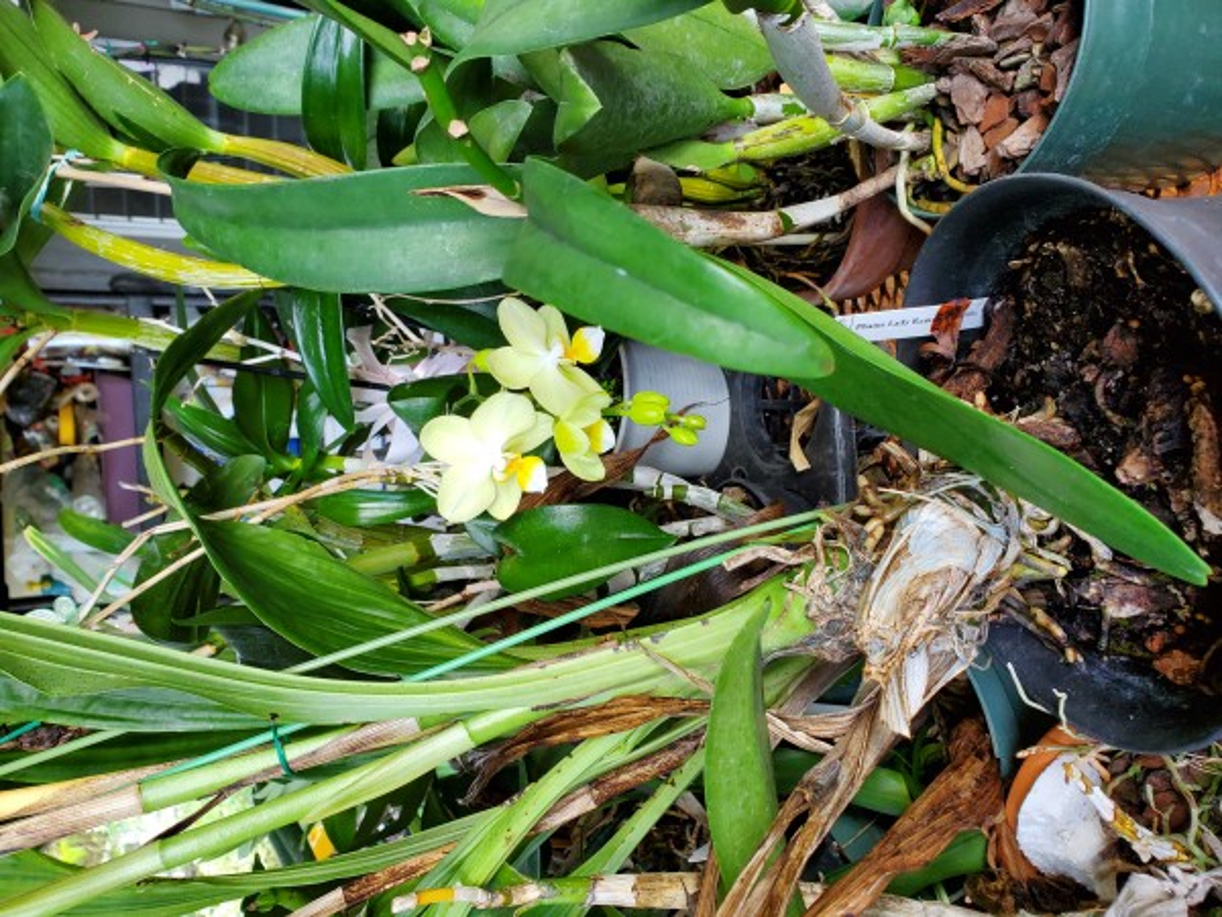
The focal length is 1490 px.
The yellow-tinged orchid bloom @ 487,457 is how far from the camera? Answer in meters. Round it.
0.55m.
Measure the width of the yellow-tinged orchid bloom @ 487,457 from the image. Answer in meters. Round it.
0.05m.
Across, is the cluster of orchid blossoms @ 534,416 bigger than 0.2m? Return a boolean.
False
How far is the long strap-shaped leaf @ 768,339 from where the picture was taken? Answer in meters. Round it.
0.41m.
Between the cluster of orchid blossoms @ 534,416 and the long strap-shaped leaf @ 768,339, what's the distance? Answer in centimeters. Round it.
16cm.
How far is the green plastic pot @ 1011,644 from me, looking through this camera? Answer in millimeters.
589mm.
